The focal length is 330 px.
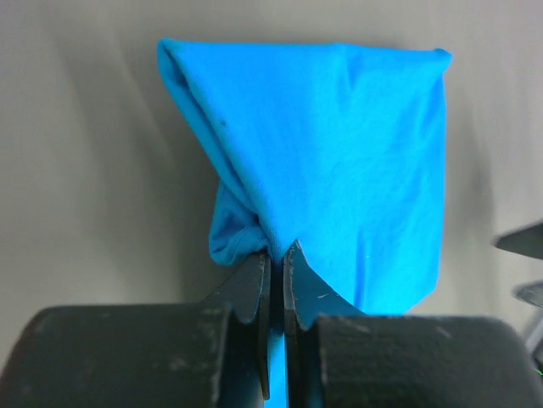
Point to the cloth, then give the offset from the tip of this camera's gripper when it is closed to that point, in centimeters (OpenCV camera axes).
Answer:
(331, 136), offset (3.1, -5.9, 4.3)

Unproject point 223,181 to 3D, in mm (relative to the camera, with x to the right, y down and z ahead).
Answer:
(-23, -10, 145)

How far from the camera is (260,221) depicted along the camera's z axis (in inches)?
5.41

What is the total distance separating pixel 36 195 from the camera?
15.0cm

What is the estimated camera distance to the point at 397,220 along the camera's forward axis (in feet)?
0.771

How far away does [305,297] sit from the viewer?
0.082 meters

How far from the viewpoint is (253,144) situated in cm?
15.3

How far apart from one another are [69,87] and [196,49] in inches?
2.50

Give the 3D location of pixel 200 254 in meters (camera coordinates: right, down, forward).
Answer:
(-0.045, 0.030, 0.197)

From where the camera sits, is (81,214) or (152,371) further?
(81,214)

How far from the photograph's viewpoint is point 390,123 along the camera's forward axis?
0.730 ft

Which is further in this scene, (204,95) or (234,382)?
(204,95)

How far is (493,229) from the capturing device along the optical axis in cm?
39.9

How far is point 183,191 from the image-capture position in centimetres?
18.7

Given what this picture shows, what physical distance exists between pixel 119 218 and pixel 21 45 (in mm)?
85

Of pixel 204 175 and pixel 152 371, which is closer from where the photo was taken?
pixel 152 371

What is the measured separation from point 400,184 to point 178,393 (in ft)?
0.750

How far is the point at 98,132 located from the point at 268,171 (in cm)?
8.5
